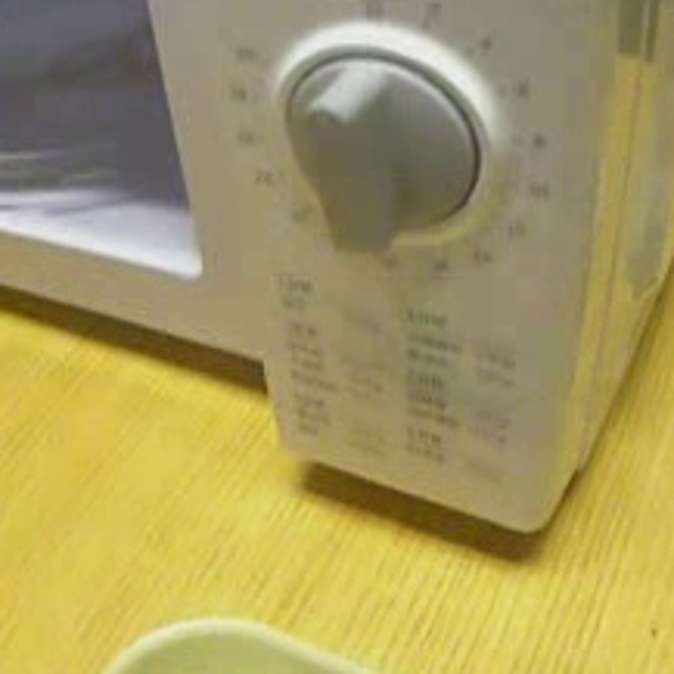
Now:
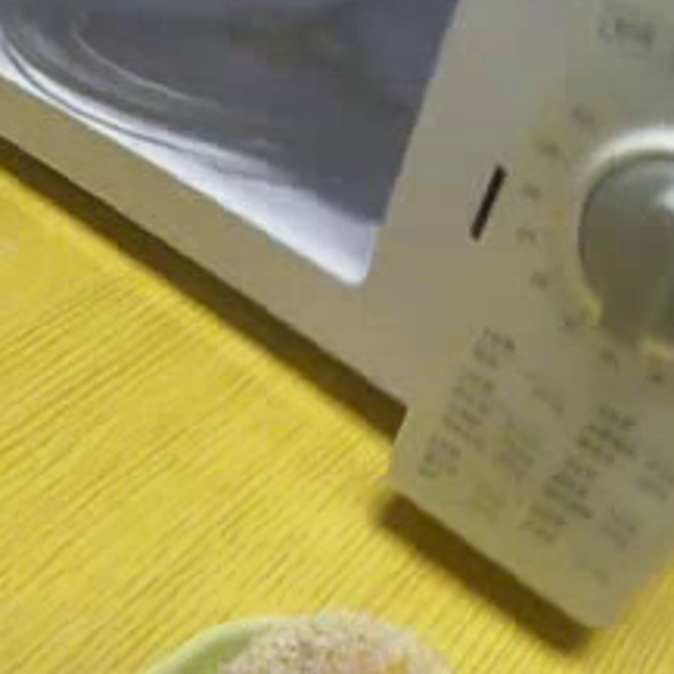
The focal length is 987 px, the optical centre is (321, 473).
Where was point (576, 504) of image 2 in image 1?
[441, 416]
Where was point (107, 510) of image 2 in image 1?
[48, 554]
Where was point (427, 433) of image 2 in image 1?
[288, 392]
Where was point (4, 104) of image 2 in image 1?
out of view
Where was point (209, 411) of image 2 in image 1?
[121, 436]
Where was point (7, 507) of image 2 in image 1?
out of view
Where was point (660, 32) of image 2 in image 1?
out of view
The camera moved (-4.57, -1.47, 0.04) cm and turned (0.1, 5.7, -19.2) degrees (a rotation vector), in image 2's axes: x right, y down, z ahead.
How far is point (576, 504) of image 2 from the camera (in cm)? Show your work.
In image 1: (441, 416)
Lens distortion: too large to triangulate
Estimated depth ≈ 20.4 cm
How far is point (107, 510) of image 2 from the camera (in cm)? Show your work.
In image 1: (48, 554)
Lens distortion: too large to triangulate
Estimated depth ≈ 23.8 cm
